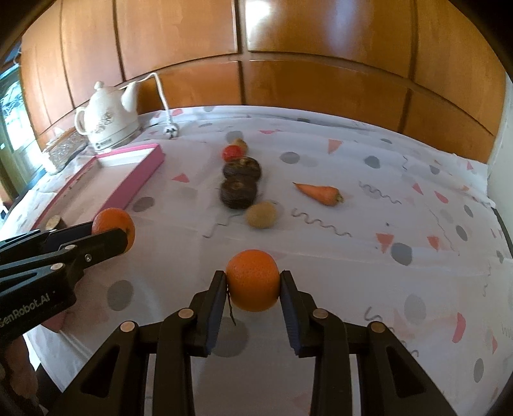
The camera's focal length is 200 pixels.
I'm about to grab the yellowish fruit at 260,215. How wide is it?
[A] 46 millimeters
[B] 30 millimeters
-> [B]
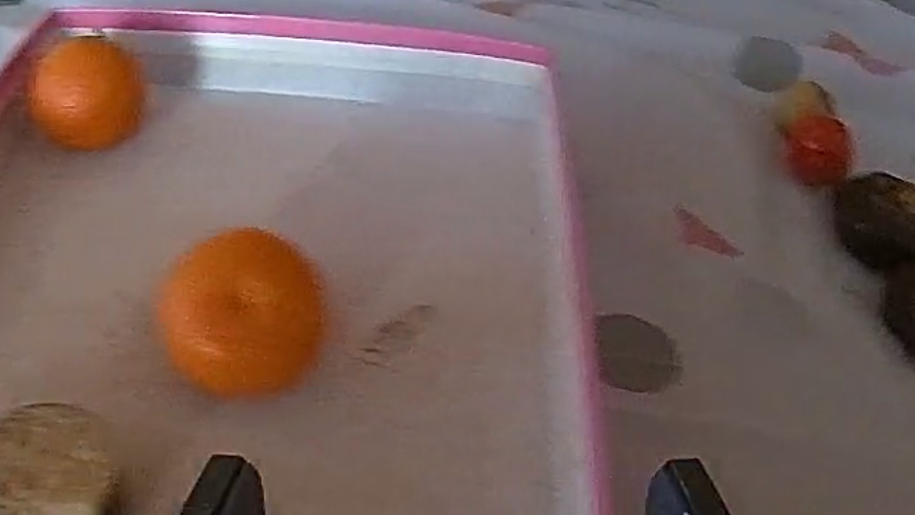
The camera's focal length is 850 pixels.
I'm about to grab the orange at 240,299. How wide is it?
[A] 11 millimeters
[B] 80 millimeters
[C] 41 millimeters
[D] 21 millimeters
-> [C]
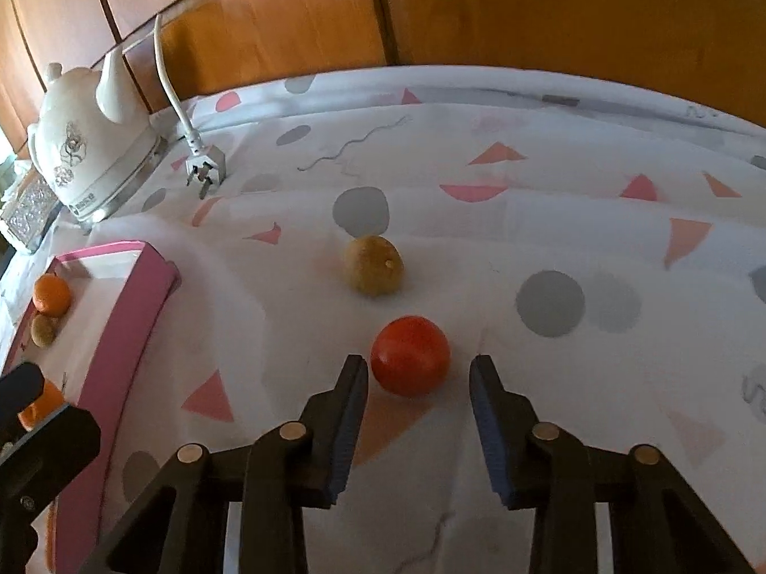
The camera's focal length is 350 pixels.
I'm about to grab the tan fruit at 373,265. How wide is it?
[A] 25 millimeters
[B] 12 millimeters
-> [A]
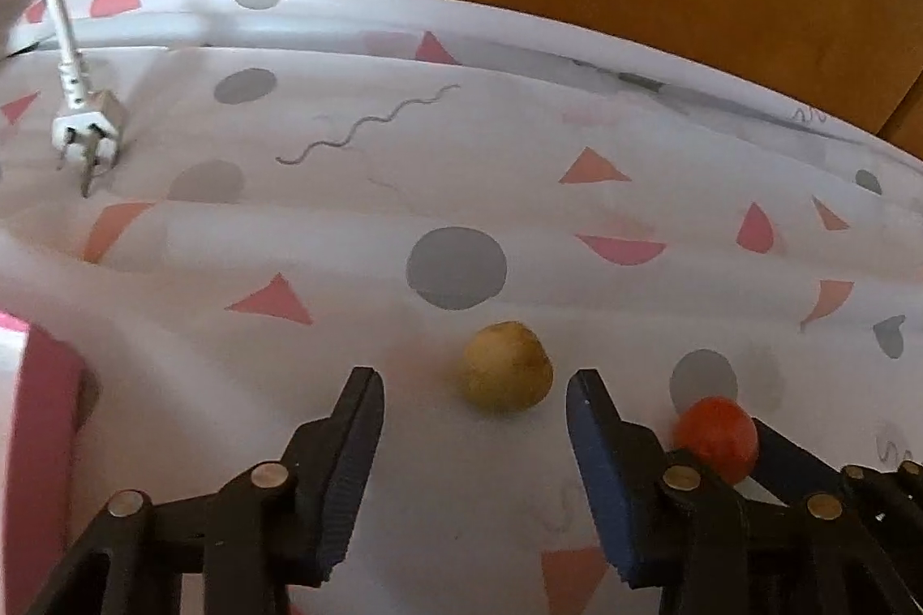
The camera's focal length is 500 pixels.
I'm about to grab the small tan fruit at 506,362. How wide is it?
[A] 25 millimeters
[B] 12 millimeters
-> [A]
